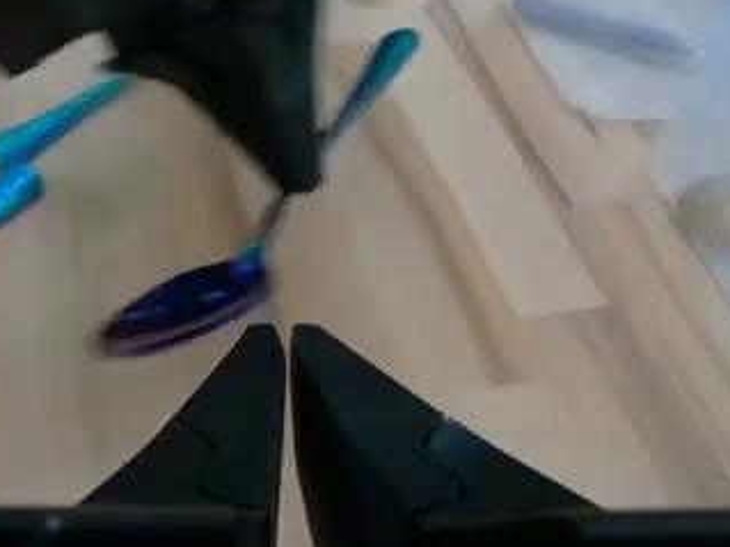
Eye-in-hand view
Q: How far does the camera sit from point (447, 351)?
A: 28.9 cm
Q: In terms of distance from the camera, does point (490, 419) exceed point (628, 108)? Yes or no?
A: no
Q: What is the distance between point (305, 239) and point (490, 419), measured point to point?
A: 9.7 cm
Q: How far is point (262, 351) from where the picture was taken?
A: 9.5 cm
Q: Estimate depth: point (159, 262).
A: 28.0 cm
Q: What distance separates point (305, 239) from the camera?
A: 30.5 cm
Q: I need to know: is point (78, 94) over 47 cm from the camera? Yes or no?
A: no
